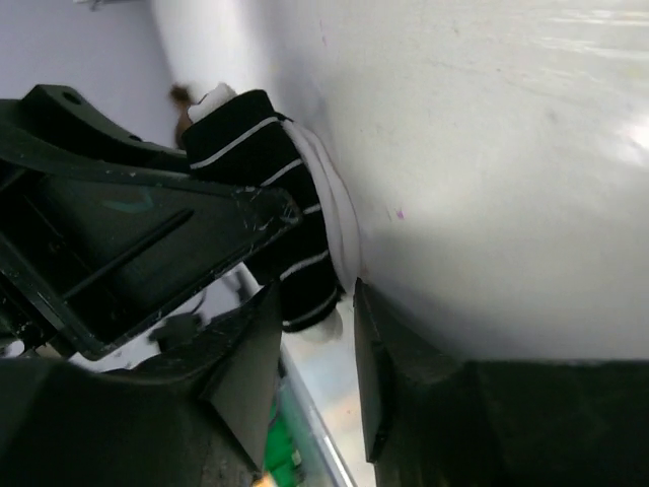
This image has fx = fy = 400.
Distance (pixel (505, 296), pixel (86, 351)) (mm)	133
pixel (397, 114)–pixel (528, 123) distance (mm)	38
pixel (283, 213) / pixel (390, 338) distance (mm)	62
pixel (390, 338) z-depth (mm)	92
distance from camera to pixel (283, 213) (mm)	136
